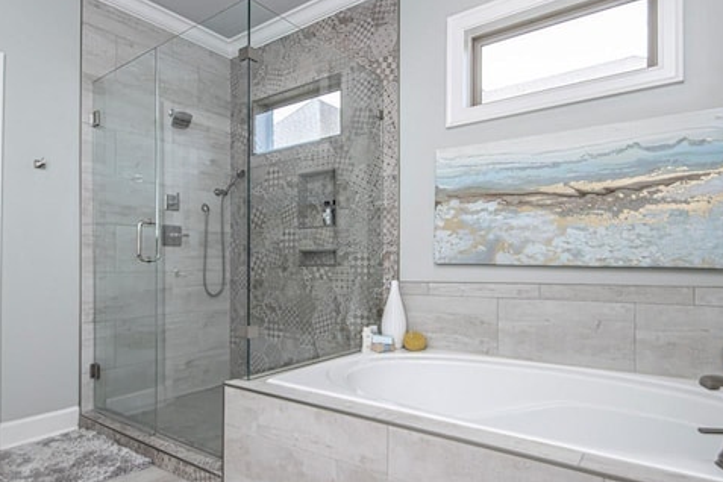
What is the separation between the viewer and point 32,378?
2539mm

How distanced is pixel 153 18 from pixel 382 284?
8.08 ft

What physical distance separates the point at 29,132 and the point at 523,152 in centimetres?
271

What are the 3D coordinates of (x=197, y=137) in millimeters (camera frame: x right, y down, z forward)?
(-937, -588, 2638)

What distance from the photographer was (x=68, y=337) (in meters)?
2.72

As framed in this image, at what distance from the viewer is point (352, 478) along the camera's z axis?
1.53m

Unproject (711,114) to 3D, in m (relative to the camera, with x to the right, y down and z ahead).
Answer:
(1.40, -0.50, 1.92)

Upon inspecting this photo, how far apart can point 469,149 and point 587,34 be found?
78 centimetres

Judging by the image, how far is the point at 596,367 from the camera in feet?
6.98

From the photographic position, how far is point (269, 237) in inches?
90.3

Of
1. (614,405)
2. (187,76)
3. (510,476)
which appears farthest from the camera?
(187,76)

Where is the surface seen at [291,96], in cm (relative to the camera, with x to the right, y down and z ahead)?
(-37, -77, 248)

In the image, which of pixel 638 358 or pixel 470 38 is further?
pixel 470 38

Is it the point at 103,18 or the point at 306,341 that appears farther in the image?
the point at 103,18

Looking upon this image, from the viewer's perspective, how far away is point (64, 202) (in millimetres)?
2748

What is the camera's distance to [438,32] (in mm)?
2671

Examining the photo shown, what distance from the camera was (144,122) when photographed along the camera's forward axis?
2.74 metres

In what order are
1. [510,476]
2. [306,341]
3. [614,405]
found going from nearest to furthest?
[510,476], [614,405], [306,341]

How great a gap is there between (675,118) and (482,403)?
1496 mm

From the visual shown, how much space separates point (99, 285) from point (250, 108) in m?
1.55

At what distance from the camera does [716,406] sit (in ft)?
5.54

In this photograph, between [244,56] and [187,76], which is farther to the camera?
[187,76]

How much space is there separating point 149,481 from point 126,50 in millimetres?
2677
